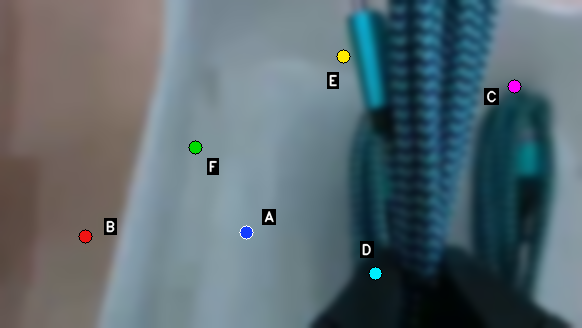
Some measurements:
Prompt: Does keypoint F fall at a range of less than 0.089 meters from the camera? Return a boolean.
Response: False

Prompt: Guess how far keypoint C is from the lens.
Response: It's about 0.177 meters away.

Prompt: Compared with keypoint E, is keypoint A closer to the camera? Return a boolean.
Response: True

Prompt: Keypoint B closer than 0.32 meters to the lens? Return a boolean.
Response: True

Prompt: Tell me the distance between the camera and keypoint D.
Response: The depth is 0.089 meters.

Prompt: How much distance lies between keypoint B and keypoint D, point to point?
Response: Straight line: 0.088 meters.

